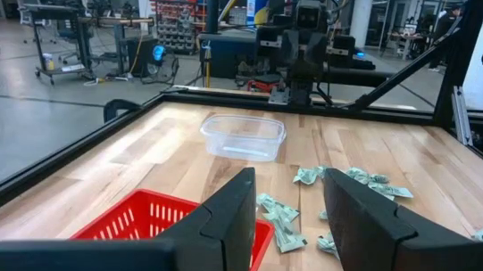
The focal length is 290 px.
Input: What lateral offset do the fingertips have to make up to be aligned with the red basket seen at x=146, y=212? Measure in cm.
Output: Left 13.1 cm.
Input: How far does the arm still need to advance before the fingertips are even with the red basket seen at x=146, y=212? Measure in cm.
Output: 15.0 cm.
Input: wrist camera: gripper needs up or down to point at the red basket seen at x=146, y=212?
Output: Down.
